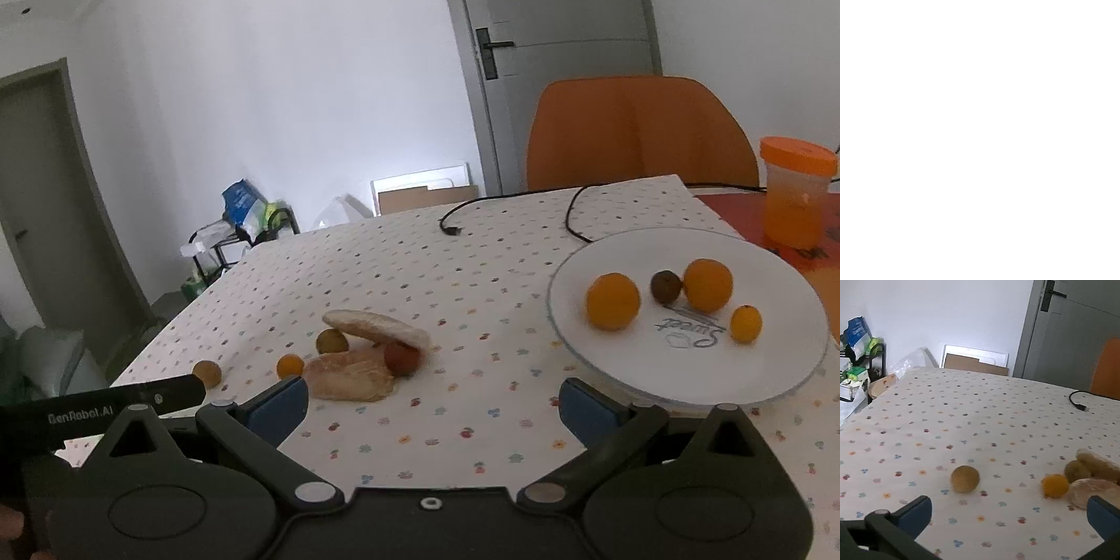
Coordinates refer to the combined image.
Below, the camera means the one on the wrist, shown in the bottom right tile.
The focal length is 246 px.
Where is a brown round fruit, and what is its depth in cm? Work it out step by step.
Location: (965, 479)
Endpoints: (950, 479), (980, 479)
Size in the image = 980 − 950 = 30 px
Real size ≈ 2.8 cm
Depth = focal length × real size ÷ size in the image = 246 × 2.8 ÷ 30 = 23.0 cm
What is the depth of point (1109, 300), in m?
1.44
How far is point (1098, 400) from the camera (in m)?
0.55
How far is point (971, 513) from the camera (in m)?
0.21
